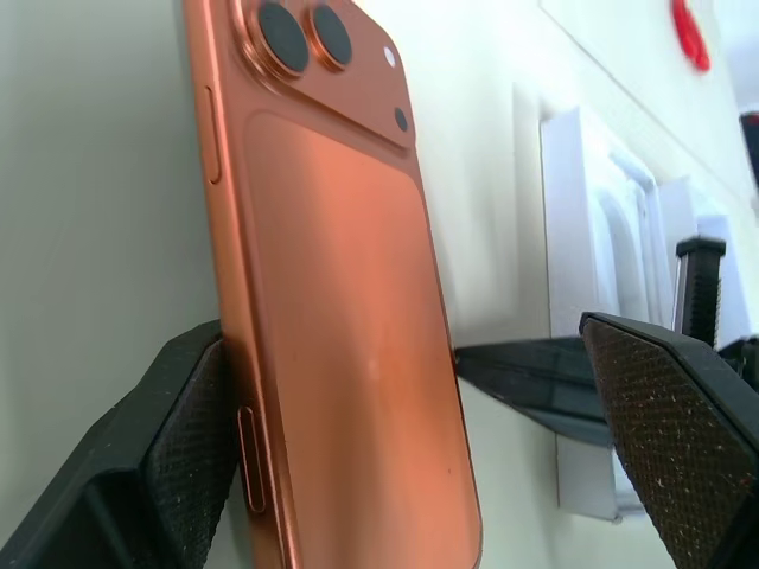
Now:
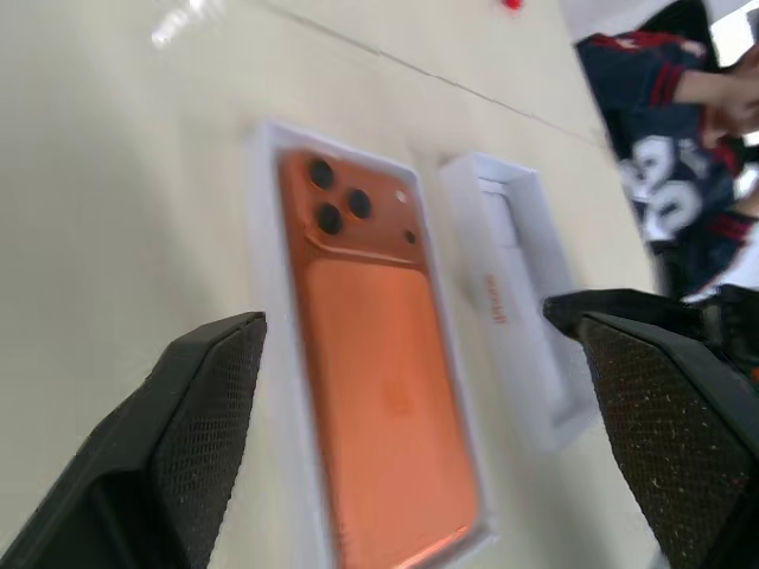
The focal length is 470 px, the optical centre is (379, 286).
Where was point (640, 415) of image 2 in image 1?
on the gripper
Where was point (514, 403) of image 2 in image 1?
hidden
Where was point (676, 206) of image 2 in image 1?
out of view
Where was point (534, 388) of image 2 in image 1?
hidden
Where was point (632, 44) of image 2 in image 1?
out of view
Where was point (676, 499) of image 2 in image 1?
on the gripper
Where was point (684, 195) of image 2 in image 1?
out of view
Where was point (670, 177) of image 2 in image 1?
out of view
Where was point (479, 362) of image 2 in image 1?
hidden
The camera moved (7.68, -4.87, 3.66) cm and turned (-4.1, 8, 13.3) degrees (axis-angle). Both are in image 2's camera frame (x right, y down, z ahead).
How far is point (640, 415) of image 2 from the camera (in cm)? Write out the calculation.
In image 1: it moves with the camera, so can't triangulate
Depth: about 7.8 cm
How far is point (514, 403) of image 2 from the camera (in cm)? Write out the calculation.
In image 1: hidden, so can't triangulate
Depth: about 28.5 cm
